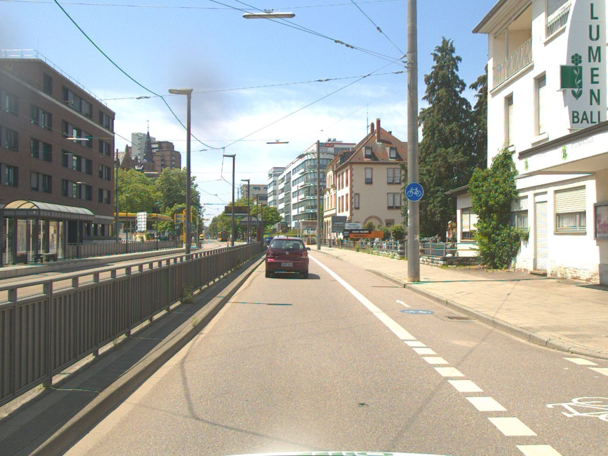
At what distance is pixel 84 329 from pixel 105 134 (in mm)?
76317

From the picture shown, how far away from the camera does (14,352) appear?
481 centimetres

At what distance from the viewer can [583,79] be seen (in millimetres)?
16323

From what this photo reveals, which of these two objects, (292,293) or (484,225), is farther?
(484,225)

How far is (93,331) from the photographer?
22.2ft

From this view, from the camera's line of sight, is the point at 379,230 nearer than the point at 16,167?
No

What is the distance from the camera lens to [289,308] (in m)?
13.6

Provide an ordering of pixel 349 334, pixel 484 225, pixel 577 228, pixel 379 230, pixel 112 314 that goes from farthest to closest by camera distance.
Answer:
pixel 379 230 → pixel 484 225 → pixel 577 228 → pixel 349 334 → pixel 112 314

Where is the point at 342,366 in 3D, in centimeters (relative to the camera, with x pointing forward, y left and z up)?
(724, -45, -156)

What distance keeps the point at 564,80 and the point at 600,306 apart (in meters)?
6.53

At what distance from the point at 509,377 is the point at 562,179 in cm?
1451

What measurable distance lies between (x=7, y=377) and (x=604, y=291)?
14.5 m

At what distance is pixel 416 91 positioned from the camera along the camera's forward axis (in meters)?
20.3

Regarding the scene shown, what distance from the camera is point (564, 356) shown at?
802cm

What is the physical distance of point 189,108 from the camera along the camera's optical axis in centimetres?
1446

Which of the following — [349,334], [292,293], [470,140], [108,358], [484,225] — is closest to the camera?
[108,358]

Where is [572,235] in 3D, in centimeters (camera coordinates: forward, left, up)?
(1886, -830, -21)

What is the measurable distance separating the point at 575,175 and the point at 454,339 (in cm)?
1005

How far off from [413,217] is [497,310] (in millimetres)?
33070

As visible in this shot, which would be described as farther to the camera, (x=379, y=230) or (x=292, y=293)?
(x=379, y=230)

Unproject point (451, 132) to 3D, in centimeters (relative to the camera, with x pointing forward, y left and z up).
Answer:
(4581, -1108, 680)

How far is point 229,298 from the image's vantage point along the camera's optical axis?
15165 mm

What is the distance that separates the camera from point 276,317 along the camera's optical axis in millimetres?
11985
